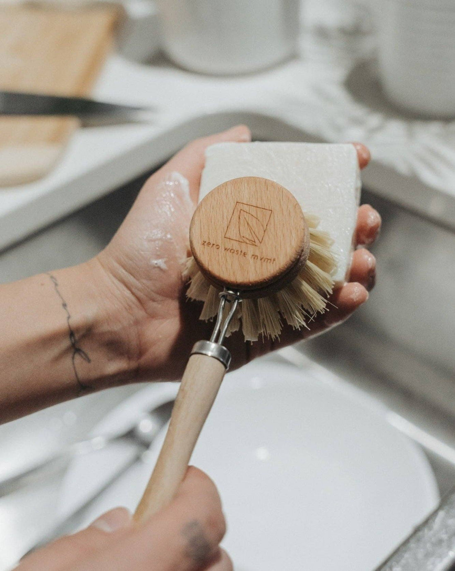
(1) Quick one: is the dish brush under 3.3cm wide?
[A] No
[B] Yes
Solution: A
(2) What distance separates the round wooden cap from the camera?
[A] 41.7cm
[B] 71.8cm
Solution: A
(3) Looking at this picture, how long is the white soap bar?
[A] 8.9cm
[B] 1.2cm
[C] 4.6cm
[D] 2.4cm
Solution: A
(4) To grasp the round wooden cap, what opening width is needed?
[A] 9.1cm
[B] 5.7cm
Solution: B
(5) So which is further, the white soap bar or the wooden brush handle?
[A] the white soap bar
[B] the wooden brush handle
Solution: A
